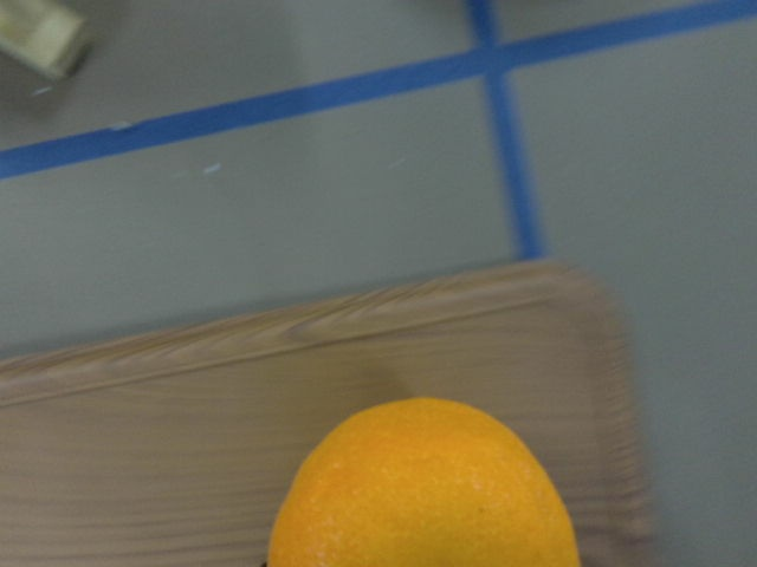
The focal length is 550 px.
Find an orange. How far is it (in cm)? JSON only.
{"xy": [426, 490], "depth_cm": 13.4}
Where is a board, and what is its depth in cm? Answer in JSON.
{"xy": [178, 414], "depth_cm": 17.9}
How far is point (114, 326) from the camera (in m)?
0.192
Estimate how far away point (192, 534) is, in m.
0.179
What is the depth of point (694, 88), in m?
0.209
